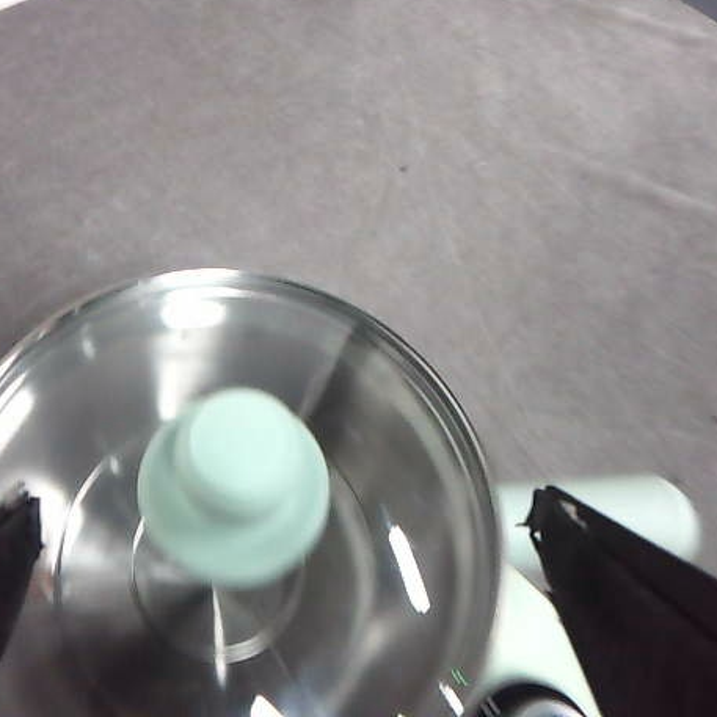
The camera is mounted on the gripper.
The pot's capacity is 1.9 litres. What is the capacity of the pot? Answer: 1.9 litres
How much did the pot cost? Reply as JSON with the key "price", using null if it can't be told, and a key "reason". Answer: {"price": null, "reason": "The photo does not show what the pot cost."}
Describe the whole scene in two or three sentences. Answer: A pot with a clear lid and a mint green knob on top sits on a grey surface, with a mint green handle sticking out to the right. Two dark gripper jaws reach in from the left and right edges of the view. The rest of the surface is mostly empty.
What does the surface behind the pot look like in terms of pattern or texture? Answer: It is a mottled grey with faint, soft streaks or creases.
Find the true width of the knob at (232,484). A rough figure will do. Answer: Roughly 47 mm.
